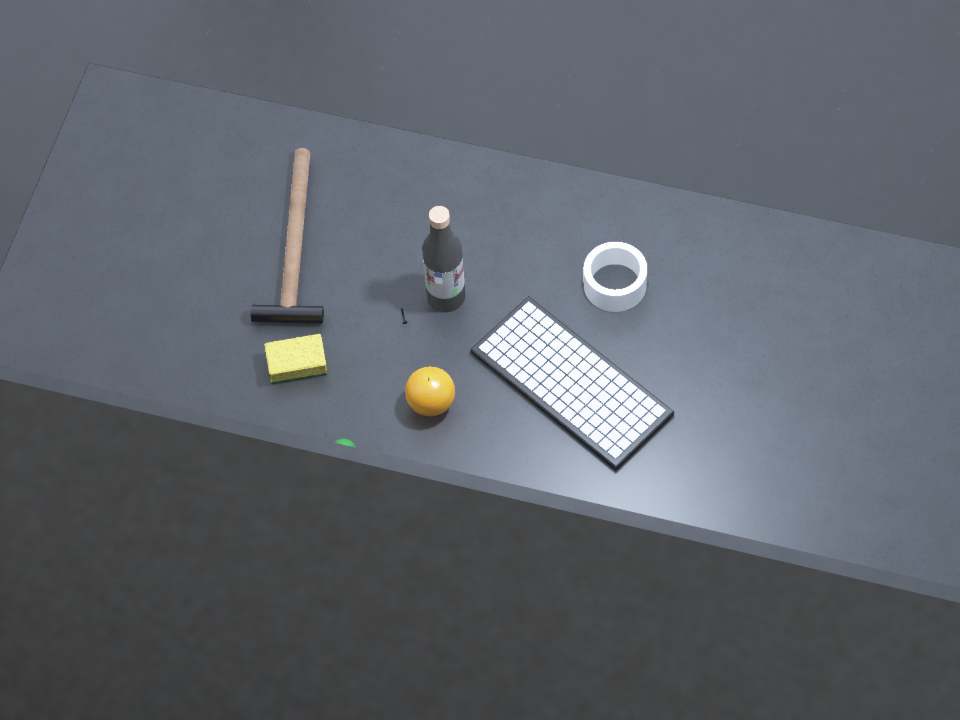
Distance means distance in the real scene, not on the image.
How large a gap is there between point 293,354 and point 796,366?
0.765 m

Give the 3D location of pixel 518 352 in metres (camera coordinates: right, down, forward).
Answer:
(0.059, -0.011, 4.215)

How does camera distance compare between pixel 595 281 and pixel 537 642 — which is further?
pixel 595 281

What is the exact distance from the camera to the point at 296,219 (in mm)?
4340

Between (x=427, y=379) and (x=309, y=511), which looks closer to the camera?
(x=309, y=511)

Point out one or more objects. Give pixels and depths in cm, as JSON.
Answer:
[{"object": "sponge", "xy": [295, 359], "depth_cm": 420.4}, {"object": "hammer", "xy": [292, 256], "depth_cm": 430.6}]

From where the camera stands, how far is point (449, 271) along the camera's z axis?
417.5cm

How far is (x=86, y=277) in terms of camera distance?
170.44 inches

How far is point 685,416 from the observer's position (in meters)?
4.169

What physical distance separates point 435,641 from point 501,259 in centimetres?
66.8

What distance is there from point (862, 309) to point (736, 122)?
1325mm

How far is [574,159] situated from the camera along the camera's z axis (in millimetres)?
5483

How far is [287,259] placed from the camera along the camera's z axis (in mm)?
4305

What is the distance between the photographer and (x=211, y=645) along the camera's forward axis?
4.222 metres

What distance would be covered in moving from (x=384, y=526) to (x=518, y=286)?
2.367 ft

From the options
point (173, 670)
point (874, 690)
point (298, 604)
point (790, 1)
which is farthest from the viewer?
point (790, 1)

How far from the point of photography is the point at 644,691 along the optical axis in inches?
154.20

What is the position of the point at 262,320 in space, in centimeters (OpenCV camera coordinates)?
(-33.5, -6.1, 426.2)
